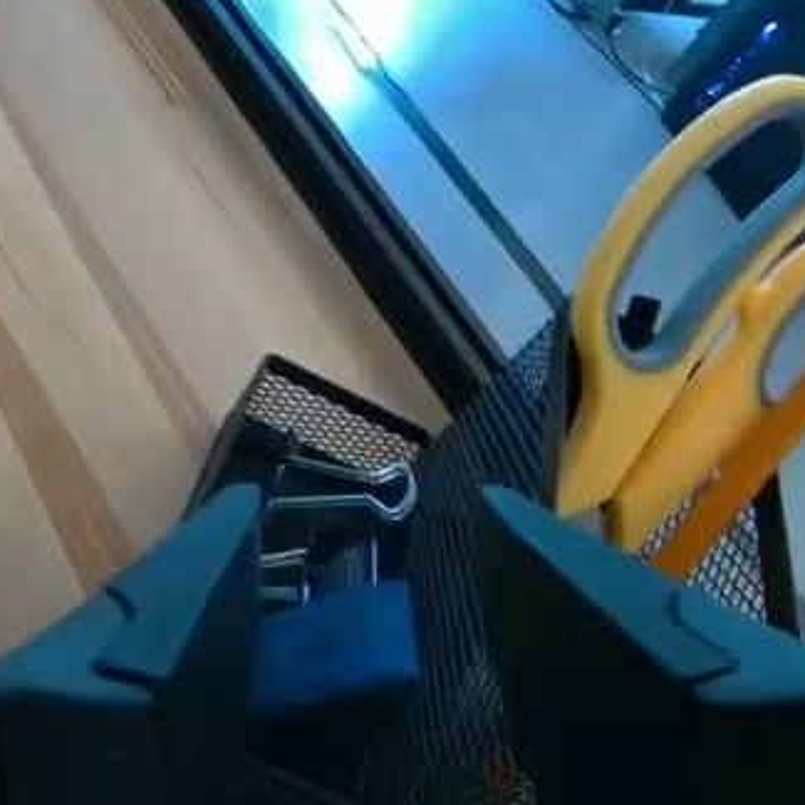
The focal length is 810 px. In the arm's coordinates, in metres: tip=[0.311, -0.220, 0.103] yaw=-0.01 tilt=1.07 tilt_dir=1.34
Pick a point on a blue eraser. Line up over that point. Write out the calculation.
Blue eraser: pixel (338, 647)
Where the gripper would land: (172, 727)
Gap right in the picture: about 0.020 m
Gap up in the picture: about 0.005 m
Picture right, in the arm's axes = (cos(yaw), sin(yaw)) = (cos(-0.01), sin(-0.01)) = (1.000, -0.010)
Picture up, in the arm's axes = (-sin(yaw), cos(yaw)) = (0.010, 1.000)
Move = gap right * picture right + gap up * picture up = 0.020 * (1.000, -0.010) + 0.005 * (0.010, 1.000) = (0.020, 0.005) m
Goal = tip + move = (0.311, -0.220) + (0.020, 0.005) = (0.331, -0.215) m
Distance to move = sqrt(0.020^2 + 0.005^2) = 0.021 m
Lined up to begin with (within 0.02 m)? 0.021 >= 0.02, so no
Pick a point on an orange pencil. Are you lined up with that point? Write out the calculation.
Orange pencil: pixel (749, 464)
Where the gripper would land: (172, 727)
Gap right in the picture: about 0.090 m
Gap up in the picture: about 0.034 m
Picture right, in the arm's axes = (cos(yaw), sin(yaw)) = (cos(-0.01), sin(-0.01)) = (1.000, -0.010)
Picture up, in the arm's axes = (-sin(yaw), cos(yaw)) = (0.010, 1.000)
Move = gap right * picture right + gap up * picture up = 0.090 * (1.000, -0.010) + 0.034 * (0.010, 1.000) = (0.090, 0.033) m
Goal = tip + move = (0.311, -0.220) + (0.090, 0.033) = (0.401, -0.187) m
Distance to move = sqrt(0.090^2 + 0.033^2) = 0.096 m
Lined up (within 0.02 m)? 0.096 >= 0.02, so no
